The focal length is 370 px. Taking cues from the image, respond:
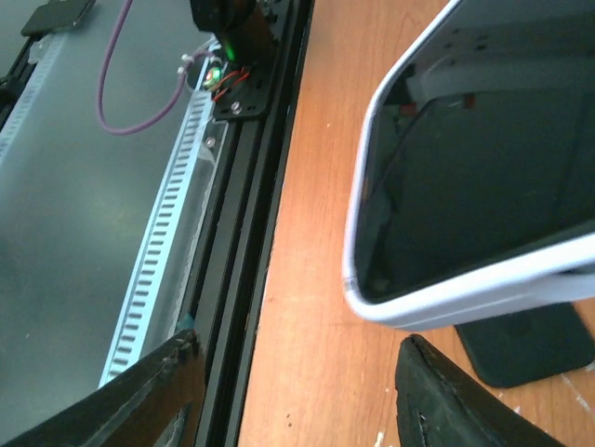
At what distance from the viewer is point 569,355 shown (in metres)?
0.232

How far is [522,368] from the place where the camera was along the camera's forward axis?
23.8 cm

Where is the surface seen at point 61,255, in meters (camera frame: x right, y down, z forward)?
(-0.284, 0.041, 0.434)

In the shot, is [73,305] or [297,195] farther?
[73,305]

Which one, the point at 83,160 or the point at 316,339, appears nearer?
the point at 316,339

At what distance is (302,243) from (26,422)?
1.066 ft

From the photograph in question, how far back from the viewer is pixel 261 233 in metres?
0.363

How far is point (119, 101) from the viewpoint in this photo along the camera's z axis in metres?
0.524

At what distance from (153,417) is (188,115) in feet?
1.468

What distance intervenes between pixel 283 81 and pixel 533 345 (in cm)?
35.7

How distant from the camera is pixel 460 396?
0.063 m

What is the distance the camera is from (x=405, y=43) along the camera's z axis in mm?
397

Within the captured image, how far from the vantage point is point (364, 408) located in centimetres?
26.8

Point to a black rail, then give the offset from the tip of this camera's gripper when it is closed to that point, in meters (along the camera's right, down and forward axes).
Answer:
(246, 233), offset (-0.051, -0.021, 0.265)

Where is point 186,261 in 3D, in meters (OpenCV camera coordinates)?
(-0.113, 0.040, 0.370)

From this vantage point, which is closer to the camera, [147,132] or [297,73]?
[297,73]

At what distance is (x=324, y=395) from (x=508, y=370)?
0.429 ft

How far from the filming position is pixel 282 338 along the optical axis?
310mm
